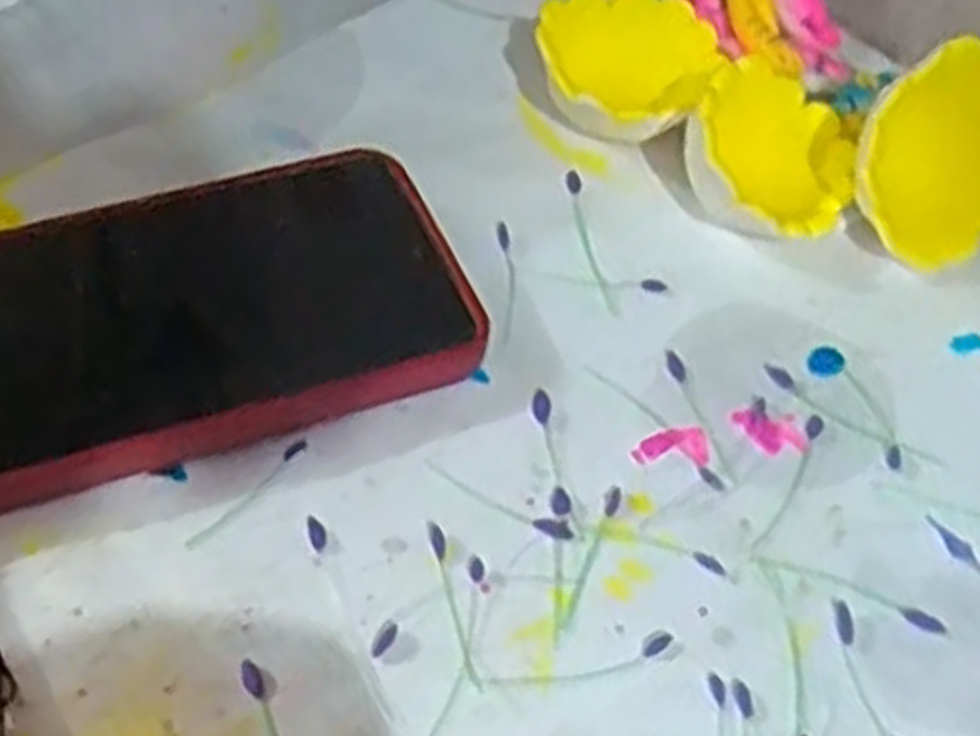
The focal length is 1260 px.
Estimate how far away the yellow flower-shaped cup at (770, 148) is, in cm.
36.3
